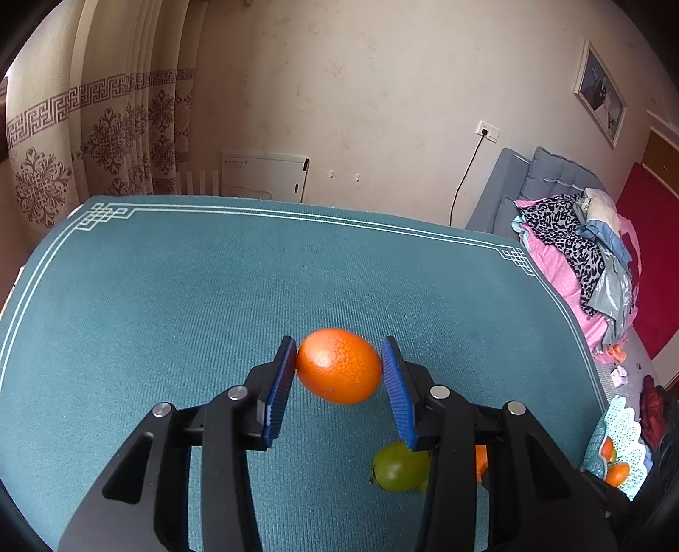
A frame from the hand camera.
(1) Depth of point (525, 113) from the viewer? Measure in cm.
Solution: 106 centimeters
(2) Where along the depth axis is point (370, 140), counting from the camera? Measure in cm.
Solution: 116 centimeters
(3) How far away from the viewer does point (284, 111) sit? Measure in cm.
Solution: 99 centimeters
(4) Point (354, 114) from point (245, 129), distance? Measure in cm.
Solution: 51 centimeters
(5) Would you say point (354, 114) is behind point (308, 233), depth-wise, from the camera's view? Answer yes or no.
Solution: yes
(6) depth from camera for point (442, 441)
Measure in cm.
Solution: 6 centimeters
